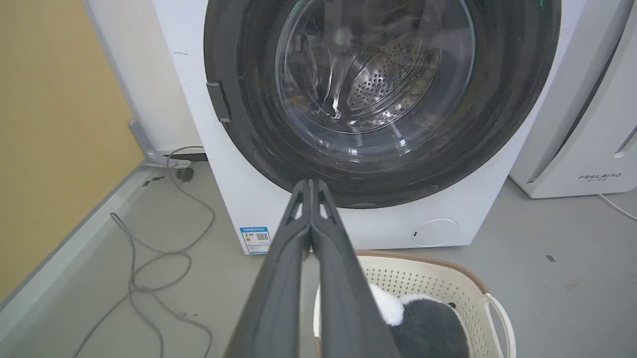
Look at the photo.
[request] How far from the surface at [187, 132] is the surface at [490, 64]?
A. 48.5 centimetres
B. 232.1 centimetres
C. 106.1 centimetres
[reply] C
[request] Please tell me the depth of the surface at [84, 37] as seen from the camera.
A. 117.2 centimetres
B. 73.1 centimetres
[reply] B
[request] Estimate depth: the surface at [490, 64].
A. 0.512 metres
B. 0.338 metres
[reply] B
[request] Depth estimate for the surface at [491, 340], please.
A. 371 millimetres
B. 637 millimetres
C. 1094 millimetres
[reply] A
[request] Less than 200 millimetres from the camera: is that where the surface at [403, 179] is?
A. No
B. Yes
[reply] A
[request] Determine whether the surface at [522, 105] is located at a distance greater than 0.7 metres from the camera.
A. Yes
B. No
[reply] B
